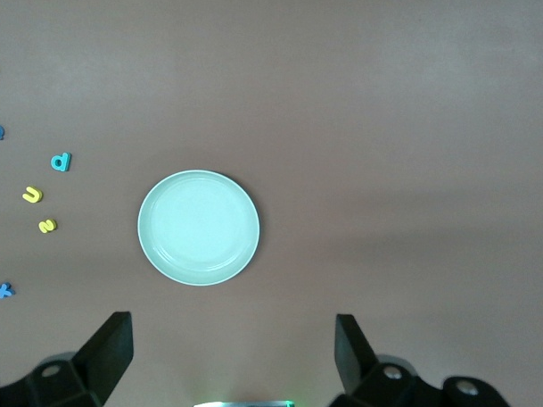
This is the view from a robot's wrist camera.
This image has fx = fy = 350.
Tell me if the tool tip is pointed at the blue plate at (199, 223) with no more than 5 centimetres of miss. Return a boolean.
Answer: False
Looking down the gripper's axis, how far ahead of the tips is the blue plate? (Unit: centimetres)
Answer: Roughly 41.9 centimetres
